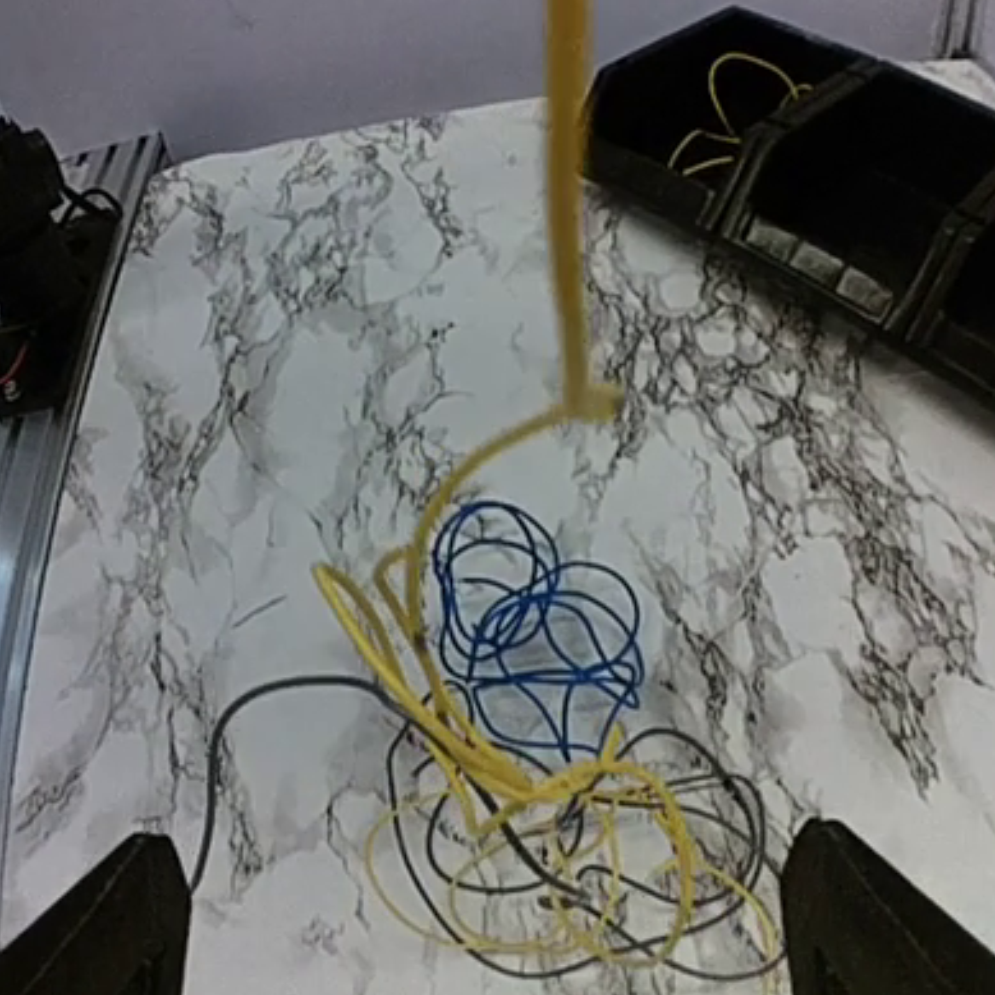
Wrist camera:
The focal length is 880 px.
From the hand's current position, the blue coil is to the right.
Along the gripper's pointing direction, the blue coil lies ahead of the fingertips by 233 millimeters.
